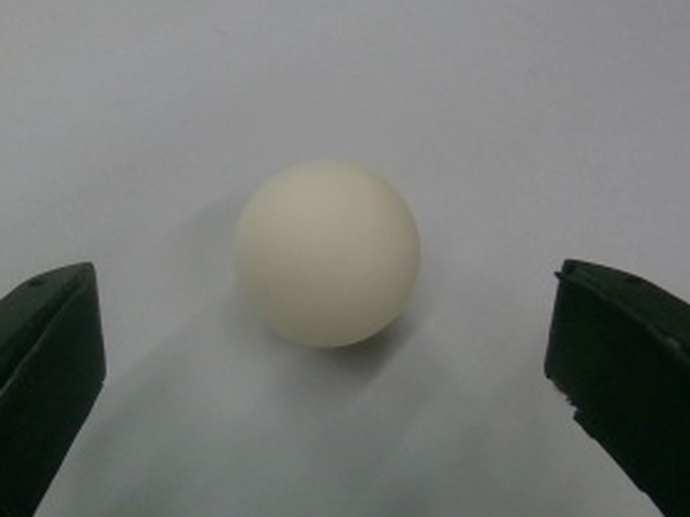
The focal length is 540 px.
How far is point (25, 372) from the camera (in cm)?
6.8
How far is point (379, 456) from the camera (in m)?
0.12
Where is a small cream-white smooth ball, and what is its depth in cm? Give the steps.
Pixel: (327, 246)
Endpoints: (236, 253), (419, 253)
Size in pixels = 419 - 236 = 183 px
Actual size: about 3.7 cm
Depth = focal length * actual size / size in pixels = 540 * 3.7 / 183 = 10.9 cm
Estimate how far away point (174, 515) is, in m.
0.10
